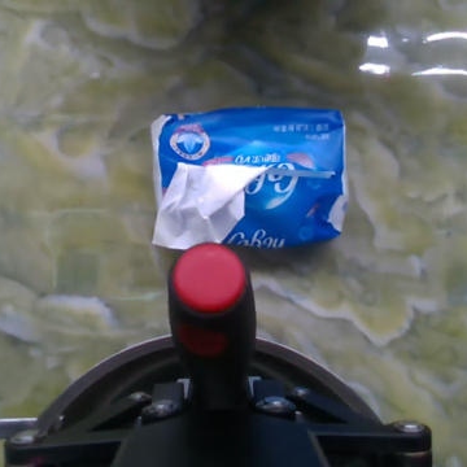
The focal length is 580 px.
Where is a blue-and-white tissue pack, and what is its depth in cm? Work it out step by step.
Location: (252, 186)
Opposite edges: (155, 179), (346, 176)
Size in pixels = √((346 - 155)² + (179 - 176)²) = 191 px
Physical size ≈ 14.1 cm
Depth = focal length × physical size / size in pixels = 580 × 14.1 / 191 = 42.8 cm
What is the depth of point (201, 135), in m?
0.443
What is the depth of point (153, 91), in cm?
47.7
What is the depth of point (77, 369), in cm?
45.4
